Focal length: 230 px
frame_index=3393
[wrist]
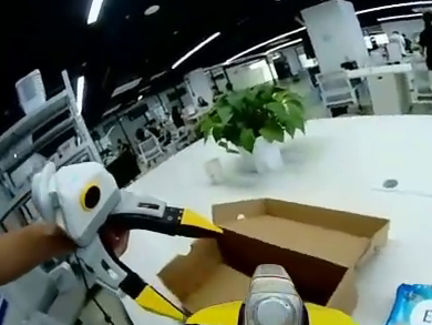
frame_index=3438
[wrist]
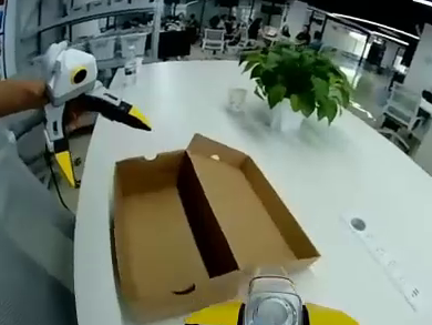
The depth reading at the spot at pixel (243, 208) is 41.9 centimeters.
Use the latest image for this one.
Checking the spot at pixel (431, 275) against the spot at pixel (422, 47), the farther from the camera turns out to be the spot at pixel (422, 47).
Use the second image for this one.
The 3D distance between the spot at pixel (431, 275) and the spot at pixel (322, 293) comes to 30.3 centimeters.
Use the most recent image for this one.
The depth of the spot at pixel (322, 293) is 31.9 centimeters.
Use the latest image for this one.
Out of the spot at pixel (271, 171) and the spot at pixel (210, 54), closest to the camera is the spot at pixel (271, 171).
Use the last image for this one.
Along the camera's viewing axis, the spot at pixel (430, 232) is 42.2 centimeters out.
